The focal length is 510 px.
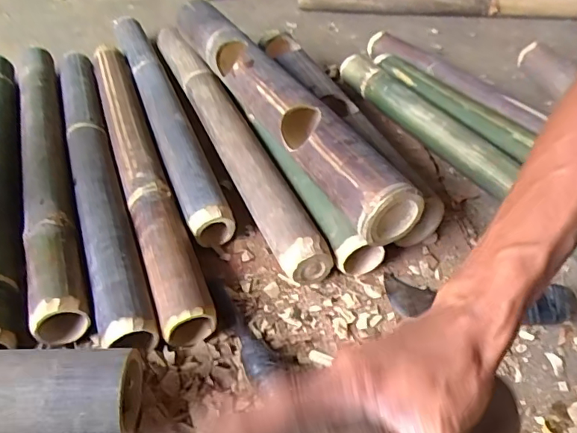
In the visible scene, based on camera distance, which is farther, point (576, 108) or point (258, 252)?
point (258, 252)

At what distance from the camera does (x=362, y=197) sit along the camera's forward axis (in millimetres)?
529

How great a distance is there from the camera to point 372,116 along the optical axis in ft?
2.781

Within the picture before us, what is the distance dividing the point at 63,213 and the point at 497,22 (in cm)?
92.5

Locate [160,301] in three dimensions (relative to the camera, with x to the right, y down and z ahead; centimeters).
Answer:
(-13.4, 8.9, 53.3)

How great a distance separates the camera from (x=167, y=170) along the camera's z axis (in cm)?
70.2

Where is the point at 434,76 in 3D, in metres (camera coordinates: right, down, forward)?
(0.239, -0.229, 0.838)

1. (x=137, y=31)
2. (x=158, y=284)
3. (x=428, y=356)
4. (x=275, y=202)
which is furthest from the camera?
(x=137, y=31)

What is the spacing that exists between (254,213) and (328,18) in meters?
0.621

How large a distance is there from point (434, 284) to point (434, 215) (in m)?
0.086

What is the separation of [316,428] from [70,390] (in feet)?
0.886

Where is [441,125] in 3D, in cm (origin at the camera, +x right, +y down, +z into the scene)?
(22.1, -13.2, 74.1)

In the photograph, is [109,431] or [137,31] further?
[137,31]

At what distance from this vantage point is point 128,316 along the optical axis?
1.687ft

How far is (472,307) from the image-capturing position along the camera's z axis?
0.923 feet

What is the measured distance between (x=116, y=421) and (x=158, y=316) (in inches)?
4.70

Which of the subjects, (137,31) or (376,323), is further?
(137,31)

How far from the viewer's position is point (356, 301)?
596 mm

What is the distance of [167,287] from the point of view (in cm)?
54.0

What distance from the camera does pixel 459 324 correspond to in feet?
0.908

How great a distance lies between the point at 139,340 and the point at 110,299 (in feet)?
0.177

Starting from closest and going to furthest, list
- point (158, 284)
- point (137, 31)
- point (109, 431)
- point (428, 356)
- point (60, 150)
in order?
point (428, 356), point (109, 431), point (158, 284), point (60, 150), point (137, 31)

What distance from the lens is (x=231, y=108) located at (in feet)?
2.586
